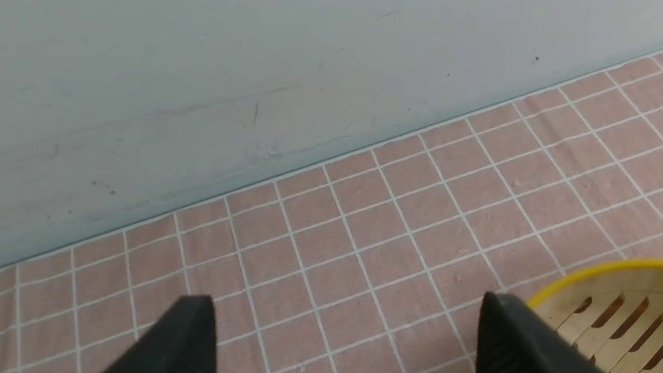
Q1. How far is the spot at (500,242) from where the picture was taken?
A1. approx. 59.1 cm

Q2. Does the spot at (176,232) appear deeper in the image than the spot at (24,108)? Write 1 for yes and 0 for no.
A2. 1

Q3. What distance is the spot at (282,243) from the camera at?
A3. approx. 62.5 cm

